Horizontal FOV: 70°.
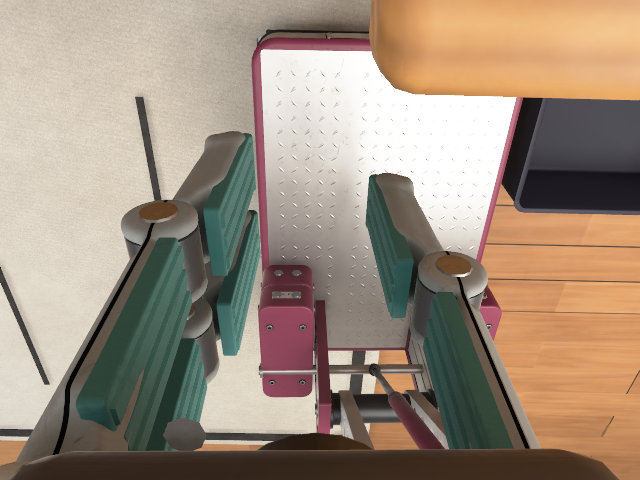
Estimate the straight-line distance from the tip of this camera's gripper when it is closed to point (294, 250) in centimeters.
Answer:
94.3

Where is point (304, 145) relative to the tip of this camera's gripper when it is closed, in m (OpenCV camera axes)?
(-0.030, -0.191, 0.805)

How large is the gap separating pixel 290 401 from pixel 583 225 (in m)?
1.161

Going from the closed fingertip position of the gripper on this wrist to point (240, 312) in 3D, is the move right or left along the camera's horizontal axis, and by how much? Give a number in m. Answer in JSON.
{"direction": "left", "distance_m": 0.018}

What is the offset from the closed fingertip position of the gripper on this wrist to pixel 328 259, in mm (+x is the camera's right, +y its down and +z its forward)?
(23, 50, 958)

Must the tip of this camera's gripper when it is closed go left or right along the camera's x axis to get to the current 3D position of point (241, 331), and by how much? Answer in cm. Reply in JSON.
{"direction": "left", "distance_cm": 1.9}

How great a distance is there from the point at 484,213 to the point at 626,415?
4.382ft

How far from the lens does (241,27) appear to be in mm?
1038

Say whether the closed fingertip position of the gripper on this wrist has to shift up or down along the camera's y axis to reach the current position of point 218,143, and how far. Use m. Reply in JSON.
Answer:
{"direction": "up", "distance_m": 0.023}

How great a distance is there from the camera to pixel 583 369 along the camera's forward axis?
164.4 centimetres

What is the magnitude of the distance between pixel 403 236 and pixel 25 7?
1.245 metres

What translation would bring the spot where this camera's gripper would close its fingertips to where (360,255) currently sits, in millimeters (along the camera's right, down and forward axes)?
(99, 41, 954)

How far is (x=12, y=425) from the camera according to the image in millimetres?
1798

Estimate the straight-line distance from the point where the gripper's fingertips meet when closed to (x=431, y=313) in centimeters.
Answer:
4.9

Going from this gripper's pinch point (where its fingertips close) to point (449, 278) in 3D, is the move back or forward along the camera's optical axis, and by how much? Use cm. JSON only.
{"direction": "back", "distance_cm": 3.7}

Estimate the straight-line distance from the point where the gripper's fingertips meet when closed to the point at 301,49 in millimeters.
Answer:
790

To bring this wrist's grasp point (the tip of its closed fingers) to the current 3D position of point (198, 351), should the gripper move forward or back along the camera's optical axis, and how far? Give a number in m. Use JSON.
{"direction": "back", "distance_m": 0.033}

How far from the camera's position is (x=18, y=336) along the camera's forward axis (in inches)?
60.86

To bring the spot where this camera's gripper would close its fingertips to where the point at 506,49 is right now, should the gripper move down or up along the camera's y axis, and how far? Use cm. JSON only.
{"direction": "up", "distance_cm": 3.6}

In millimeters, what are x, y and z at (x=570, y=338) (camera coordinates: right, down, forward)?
(860, 338, 1564)
